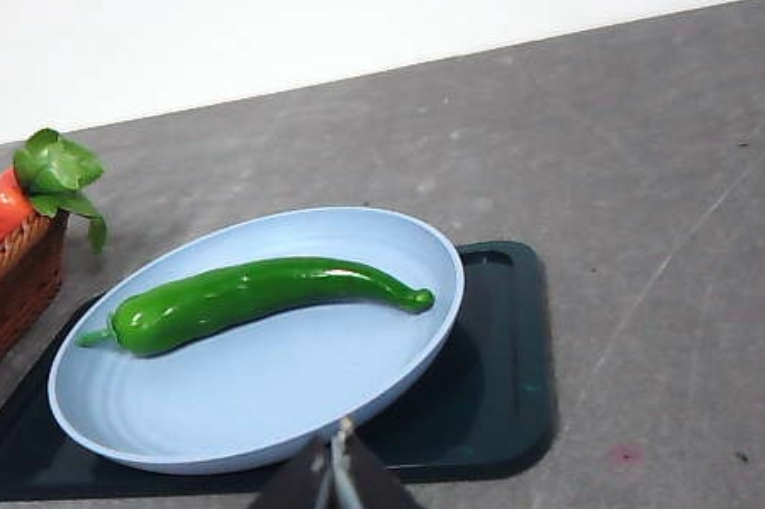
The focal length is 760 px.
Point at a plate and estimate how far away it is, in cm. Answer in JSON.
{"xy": [234, 401], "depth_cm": 35.1}
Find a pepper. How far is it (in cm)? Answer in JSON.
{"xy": [185, 309], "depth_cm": 38.3}
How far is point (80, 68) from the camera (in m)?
0.77
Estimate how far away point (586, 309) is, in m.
0.35
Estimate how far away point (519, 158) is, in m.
0.50
